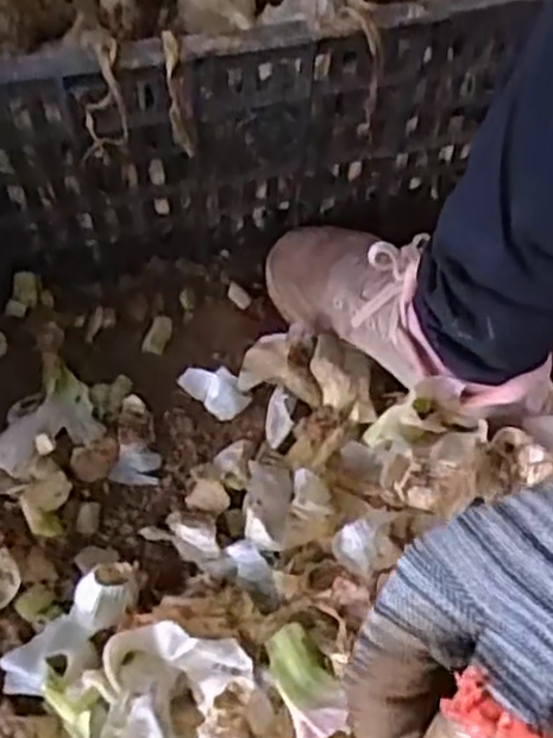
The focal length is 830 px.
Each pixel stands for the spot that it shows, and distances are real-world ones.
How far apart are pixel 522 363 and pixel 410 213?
0.18 metres

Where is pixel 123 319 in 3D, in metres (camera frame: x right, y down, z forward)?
(-0.112, -0.035, 0.622)

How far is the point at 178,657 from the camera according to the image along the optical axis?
0.46m

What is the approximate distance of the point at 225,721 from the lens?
16.94 inches

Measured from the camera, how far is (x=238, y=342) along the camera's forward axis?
640 mm

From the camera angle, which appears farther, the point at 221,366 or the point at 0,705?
the point at 221,366

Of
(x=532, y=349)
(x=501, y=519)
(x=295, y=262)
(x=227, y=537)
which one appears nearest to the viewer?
(x=501, y=519)

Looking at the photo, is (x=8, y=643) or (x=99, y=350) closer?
(x=8, y=643)

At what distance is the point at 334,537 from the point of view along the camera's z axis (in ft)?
1.69

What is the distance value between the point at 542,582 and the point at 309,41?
34.5 centimetres

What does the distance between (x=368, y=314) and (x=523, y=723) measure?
14.91 inches

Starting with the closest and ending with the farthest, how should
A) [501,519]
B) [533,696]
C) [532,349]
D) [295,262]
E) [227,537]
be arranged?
1. [533,696]
2. [501,519]
3. [532,349]
4. [227,537]
5. [295,262]

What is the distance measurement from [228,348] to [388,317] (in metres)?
0.14

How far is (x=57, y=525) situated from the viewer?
1.794ft

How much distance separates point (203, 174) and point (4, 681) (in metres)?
0.35

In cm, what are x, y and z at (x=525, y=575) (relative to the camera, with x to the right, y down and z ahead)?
(6.7, 5.6, 21.7)

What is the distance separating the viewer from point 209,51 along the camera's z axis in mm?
455

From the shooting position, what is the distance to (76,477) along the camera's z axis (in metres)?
0.58

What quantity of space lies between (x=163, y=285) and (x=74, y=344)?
8.0 cm

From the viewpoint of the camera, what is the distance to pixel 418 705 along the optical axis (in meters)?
0.23

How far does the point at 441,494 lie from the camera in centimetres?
50.3

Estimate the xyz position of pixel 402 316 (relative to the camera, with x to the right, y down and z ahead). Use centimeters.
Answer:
(8.4, -3.4, 54.6)

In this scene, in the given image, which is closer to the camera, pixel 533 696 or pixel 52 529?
pixel 533 696
